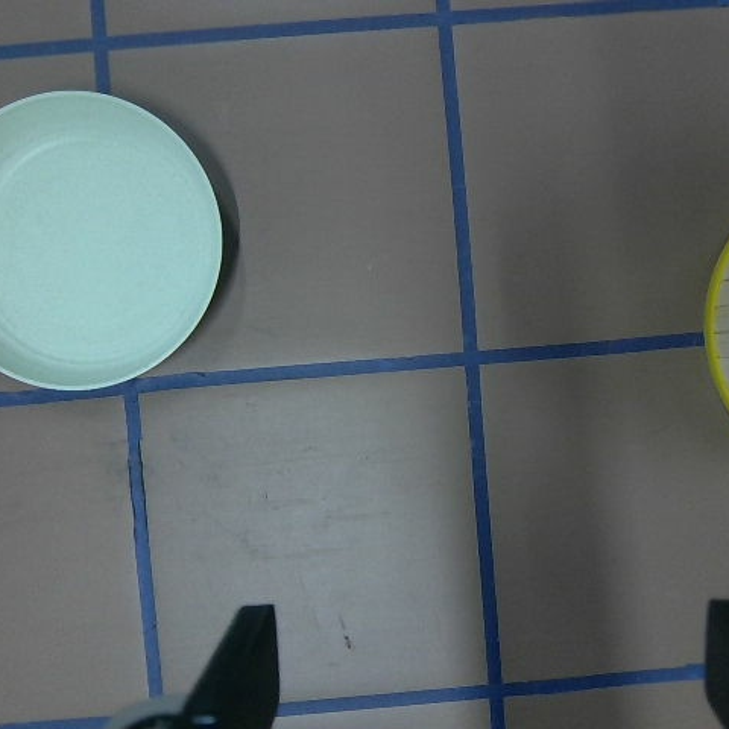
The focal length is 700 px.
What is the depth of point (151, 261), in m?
0.489
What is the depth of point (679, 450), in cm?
50.1
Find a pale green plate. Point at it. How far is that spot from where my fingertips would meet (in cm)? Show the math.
Where the fingertips would meet: pixel (486, 619), depth ≈ 16.0 cm
Pale green plate: pixel (82, 234), depth ≈ 48.8 cm
Ahead = object depth − fingertip depth = 48.8 − 16.0 = 32.8 cm
Right of the fingertips ≈ -25.7 cm
Down from the fingertips ≈ -14.8 cm
Straight-line distance = √(ahead² + right² + down²) = √(32.8² + (-25.7)² + (-14.8)²) = 44.2 cm
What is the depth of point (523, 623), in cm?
50.2
